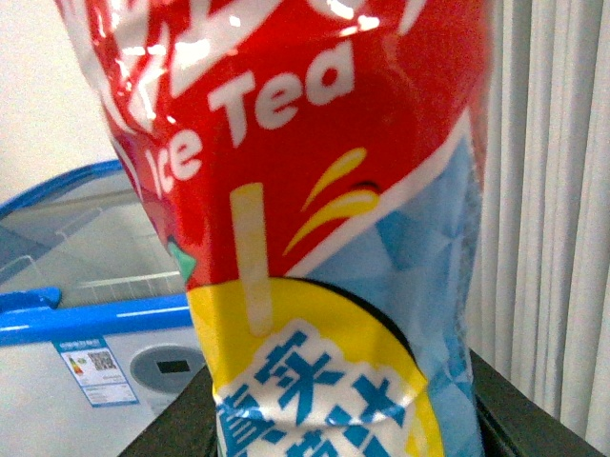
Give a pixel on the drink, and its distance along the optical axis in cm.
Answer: <325, 218>, 6.0 centimetres
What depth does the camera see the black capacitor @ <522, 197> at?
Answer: The camera can't see the black capacitor from here.
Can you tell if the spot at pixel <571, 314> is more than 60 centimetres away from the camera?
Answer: no
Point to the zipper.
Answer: The camera can't see the zipper from here.
